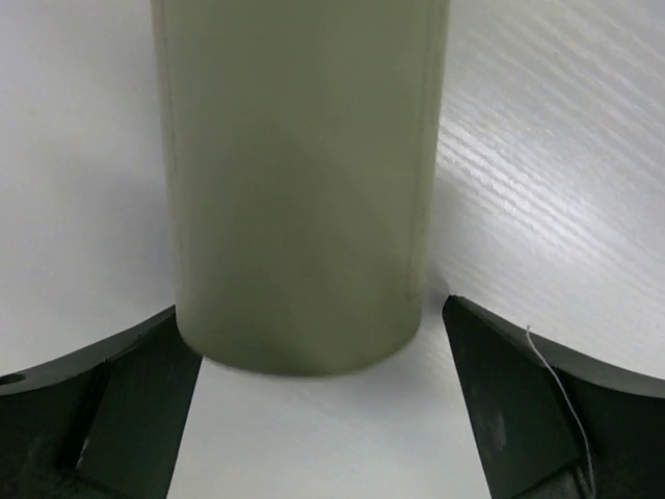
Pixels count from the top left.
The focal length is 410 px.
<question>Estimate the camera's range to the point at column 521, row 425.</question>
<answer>Roughly 3.6 inches.</answer>
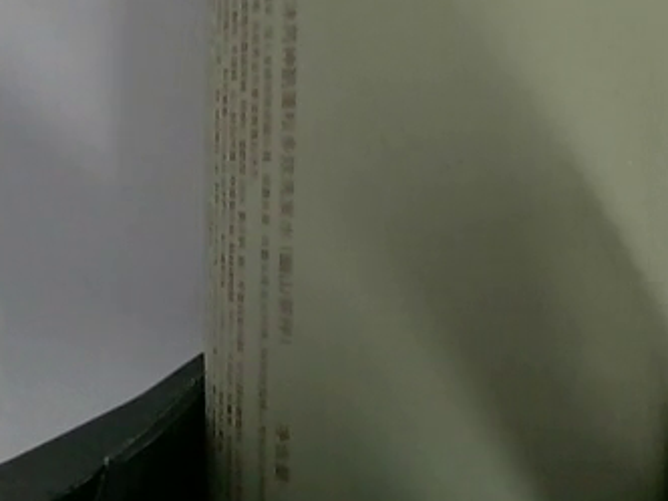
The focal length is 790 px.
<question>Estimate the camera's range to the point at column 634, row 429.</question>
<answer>Roughly 3.6 inches.</answer>
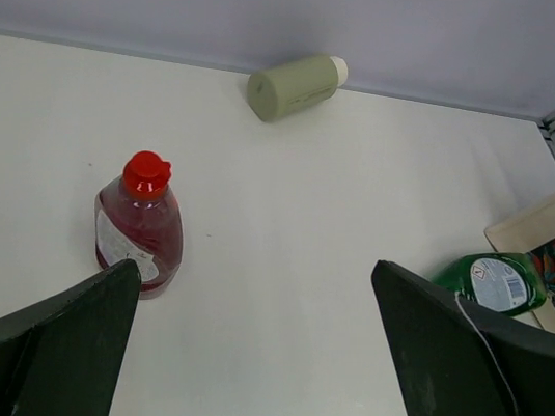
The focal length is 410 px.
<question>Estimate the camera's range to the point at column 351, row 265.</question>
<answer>Roughly 20.7 inches.</answer>
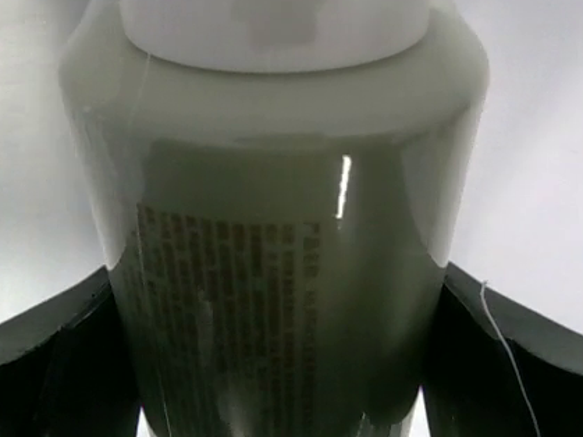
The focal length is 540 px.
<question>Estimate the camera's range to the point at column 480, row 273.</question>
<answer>Roughly 7.8 inches.</answer>
